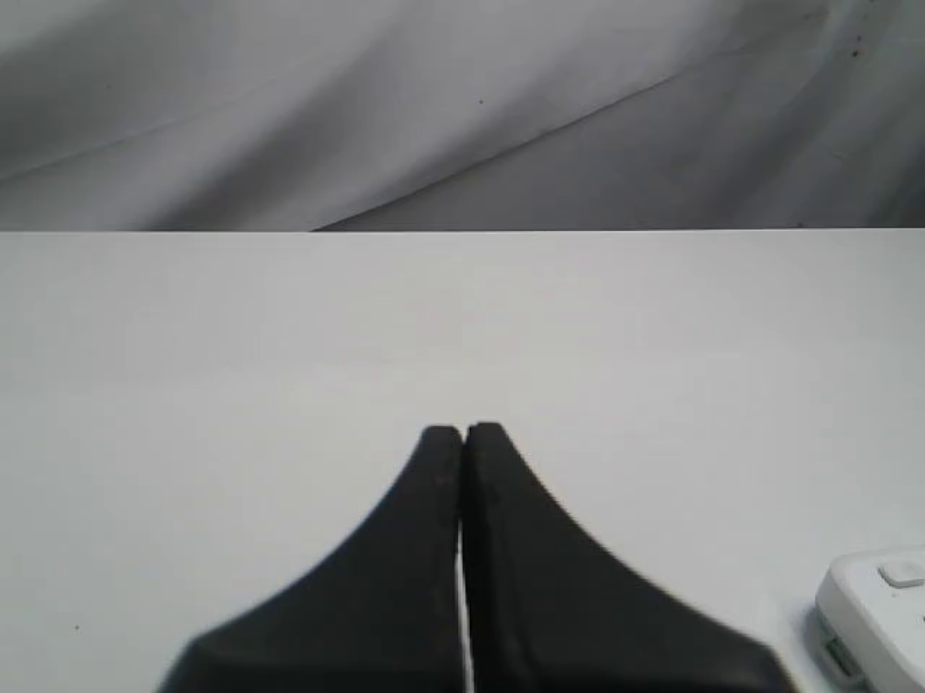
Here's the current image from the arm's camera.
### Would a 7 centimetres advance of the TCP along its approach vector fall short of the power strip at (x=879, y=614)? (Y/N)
Y

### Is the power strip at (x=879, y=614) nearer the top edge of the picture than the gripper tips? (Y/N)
N

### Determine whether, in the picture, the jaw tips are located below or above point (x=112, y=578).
above

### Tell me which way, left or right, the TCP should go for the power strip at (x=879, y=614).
right

